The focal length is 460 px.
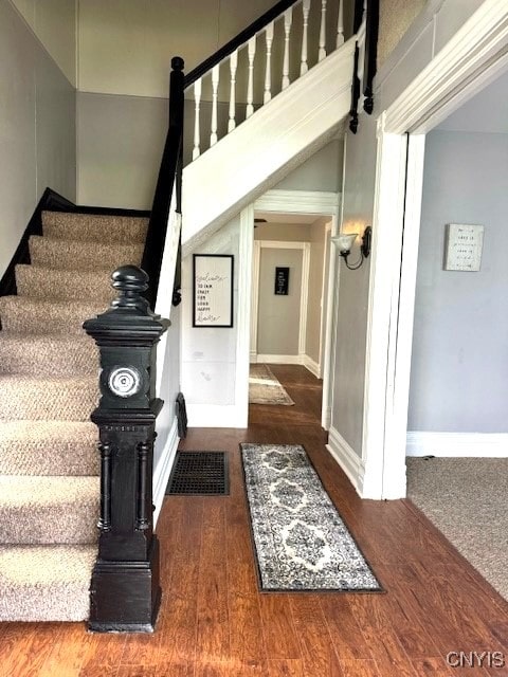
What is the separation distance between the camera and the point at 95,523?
71.1 inches

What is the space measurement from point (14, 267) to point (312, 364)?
5567mm

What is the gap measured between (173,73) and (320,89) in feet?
3.31

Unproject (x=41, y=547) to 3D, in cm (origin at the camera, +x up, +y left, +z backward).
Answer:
(-81, 82, -180)

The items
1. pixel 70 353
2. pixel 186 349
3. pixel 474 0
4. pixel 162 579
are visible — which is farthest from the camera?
pixel 186 349

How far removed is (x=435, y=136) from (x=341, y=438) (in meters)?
2.42

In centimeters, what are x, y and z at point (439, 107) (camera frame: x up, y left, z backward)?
(112, -90, -225)

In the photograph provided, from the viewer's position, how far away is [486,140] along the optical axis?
3.60 meters

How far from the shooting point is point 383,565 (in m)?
2.18

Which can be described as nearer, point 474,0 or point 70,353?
point 474,0

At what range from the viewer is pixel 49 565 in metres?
1.71

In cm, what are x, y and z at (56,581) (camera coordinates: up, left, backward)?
(-86, 70, -165)

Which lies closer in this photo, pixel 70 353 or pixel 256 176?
pixel 70 353

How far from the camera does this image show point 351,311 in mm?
3381

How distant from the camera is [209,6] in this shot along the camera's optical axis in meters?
4.15

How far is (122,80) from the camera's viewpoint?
13.4 ft

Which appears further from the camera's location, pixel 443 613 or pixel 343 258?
pixel 343 258

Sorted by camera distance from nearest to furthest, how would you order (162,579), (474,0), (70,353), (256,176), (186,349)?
(474,0)
(162,579)
(70,353)
(256,176)
(186,349)

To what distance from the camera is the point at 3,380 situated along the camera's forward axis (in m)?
2.27

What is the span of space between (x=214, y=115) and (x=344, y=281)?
1.53 meters

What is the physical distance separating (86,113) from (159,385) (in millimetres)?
2919

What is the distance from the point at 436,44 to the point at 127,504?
7.53ft

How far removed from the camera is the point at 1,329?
269 cm
